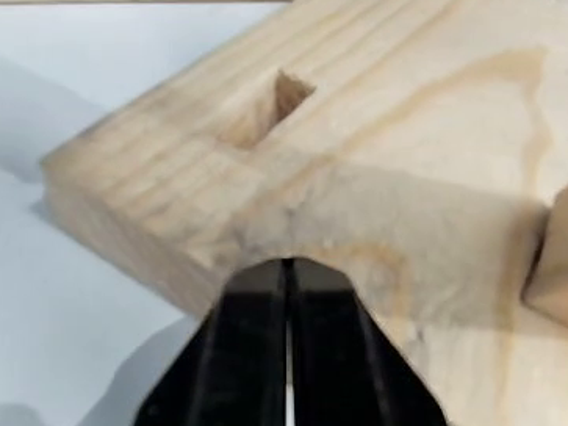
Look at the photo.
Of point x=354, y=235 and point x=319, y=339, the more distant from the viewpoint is point x=354, y=235.
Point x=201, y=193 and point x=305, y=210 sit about 1.0 inches from each other.
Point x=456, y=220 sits 4.8 inches from the camera.
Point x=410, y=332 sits 3.8 inches from the camera.
